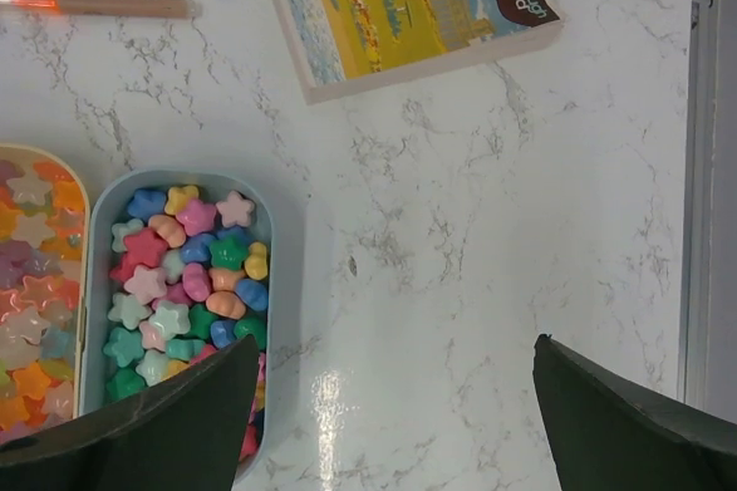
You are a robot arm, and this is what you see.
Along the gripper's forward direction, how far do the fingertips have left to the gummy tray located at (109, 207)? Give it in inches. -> Roughly 5.5 inches
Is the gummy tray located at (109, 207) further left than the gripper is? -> Yep
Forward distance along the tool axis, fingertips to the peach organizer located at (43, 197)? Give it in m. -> Roughly 0.146 meters
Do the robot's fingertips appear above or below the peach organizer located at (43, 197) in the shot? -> Below
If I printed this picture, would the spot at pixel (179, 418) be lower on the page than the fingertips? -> Yep
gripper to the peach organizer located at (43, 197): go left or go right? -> Left
